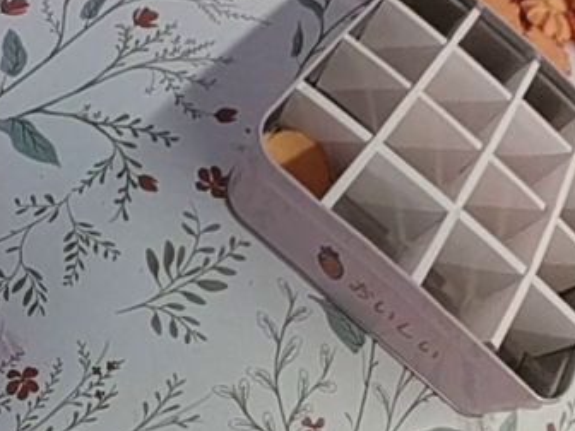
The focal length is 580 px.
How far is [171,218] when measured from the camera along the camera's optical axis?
0.264 m

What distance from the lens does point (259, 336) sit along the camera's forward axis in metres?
0.257

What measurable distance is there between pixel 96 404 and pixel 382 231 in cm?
15.7

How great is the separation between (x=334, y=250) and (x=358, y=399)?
74 millimetres

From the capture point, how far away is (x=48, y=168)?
0.832ft

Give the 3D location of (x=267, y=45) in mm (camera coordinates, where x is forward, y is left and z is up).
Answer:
(321, 10, 96)

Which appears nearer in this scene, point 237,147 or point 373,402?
point 373,402

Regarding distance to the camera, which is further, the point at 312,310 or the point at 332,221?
the point at 312,310

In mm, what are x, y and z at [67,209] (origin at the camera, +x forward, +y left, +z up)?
(249, 99, 3)

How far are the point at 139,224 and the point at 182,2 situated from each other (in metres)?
0.139

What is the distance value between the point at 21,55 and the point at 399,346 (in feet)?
0.778

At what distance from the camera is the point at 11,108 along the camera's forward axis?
259mm

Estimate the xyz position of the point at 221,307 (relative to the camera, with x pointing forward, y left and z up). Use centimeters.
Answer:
(25.6, 2.9, -4.1)

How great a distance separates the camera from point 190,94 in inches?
11.51

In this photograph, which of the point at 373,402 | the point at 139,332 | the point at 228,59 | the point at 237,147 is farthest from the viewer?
the point at 228,59

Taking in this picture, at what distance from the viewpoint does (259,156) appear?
229 millimetres

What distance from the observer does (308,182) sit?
0.876 feet

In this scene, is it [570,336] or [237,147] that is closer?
[570,336]

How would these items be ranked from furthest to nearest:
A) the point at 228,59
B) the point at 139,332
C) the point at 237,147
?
the point at 228,59
the point at 237,147
the point at 139,332

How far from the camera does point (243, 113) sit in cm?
29.8

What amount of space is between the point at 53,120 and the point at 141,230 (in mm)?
71

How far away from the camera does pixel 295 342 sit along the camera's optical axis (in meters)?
0.261

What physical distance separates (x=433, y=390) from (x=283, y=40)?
20.7 centimetres
